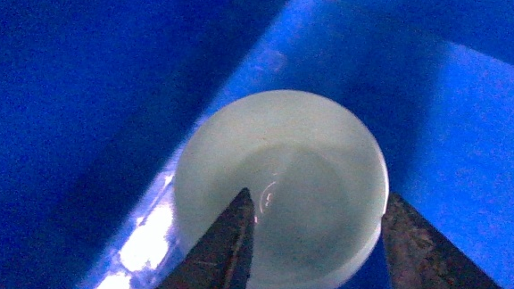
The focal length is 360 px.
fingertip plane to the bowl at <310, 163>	0.113 meters
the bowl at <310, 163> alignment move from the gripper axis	right 0.005 meters and down 0.073 meters
